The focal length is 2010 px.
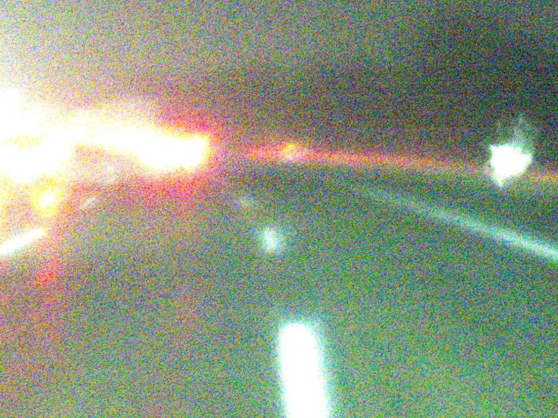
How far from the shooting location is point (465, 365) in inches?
534

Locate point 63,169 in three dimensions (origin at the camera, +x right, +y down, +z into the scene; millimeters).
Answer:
(-5841, -1057, 54715)

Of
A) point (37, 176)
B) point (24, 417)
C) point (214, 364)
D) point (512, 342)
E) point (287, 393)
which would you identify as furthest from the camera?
point (37, 176)

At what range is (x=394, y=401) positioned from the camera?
11.9 meters

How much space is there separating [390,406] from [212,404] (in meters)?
1.03

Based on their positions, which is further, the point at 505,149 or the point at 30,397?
the point at 505,149

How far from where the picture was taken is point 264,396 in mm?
12453

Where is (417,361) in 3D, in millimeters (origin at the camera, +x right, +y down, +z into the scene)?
(961, 1049, 13877)

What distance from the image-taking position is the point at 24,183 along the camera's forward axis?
54.4m

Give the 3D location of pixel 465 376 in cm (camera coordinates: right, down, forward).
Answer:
(122, 109, 1308)

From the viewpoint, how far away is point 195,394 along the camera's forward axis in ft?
40.8

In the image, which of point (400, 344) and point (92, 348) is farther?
point (400, 344)

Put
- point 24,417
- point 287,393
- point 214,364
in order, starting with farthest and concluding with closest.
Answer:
point 214,364 > point 287,393 > point 24,417

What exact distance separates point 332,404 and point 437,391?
2.86 feet

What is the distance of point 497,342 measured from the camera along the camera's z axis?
50.3 ft

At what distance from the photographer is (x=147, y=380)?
42.9 feet

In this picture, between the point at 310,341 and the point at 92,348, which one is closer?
the point at 92,348

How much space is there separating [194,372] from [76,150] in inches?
1633

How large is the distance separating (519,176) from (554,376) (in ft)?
138

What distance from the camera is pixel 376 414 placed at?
11306 millimetres

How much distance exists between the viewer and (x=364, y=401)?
11924 mm

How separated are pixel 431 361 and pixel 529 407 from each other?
2.48 metres

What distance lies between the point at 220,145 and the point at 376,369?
63.5 meters
